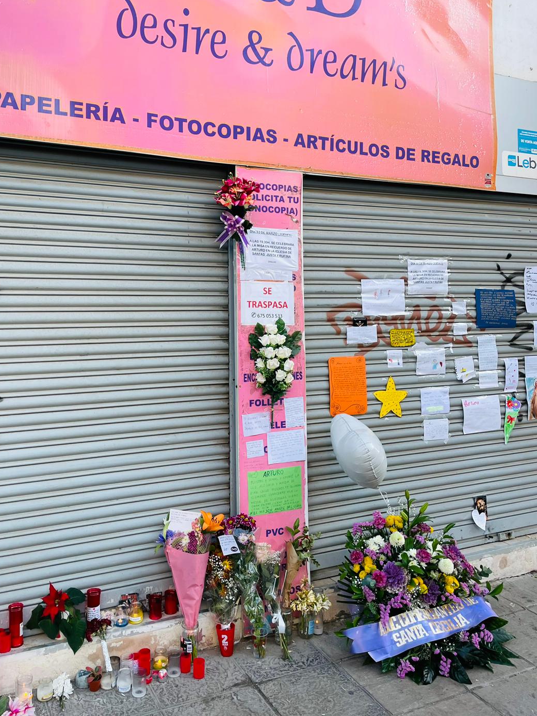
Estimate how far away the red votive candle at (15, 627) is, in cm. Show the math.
Edges: (15, 602), (15, 647)
True span ≈ 27.4 cm
Span in pixels = 647 - 602 = 45 px
Focal length ≈ 600 px
Distance = focal length · true span / span in pixels = 600 · 27.4 / 45 = 365.3 cm
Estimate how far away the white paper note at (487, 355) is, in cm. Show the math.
Edges: (486, 334), (488, 370)
True span ≈ 33.8 cm
Span in pixels = √((488 - 486)² + (370 - 334)²) = 36 px
Distance = focal length · true span / span in pixels = 600 · 33.8 / 36 = 563.3 cm
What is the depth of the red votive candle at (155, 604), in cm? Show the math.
Edges: (154, 592), (156, 620)
True span ≈ 18.9 cm
Span in pixels = √((156 - 154)² + (620 - 592)²) = 28 px
Distance = focal length · true span / span in pixels = 600 · 18.9 / 28 = 405.0 cm
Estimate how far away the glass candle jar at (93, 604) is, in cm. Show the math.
Edges: (93, 587), (92, 620)
True span ≈ 20.8 cm
Span in pixels = √((93 - 92)² + (620 - 587)²) = 33 px
Distance = focal length · true span / span in pixels = 600 · 20.8 / 33 = 378.2 cm
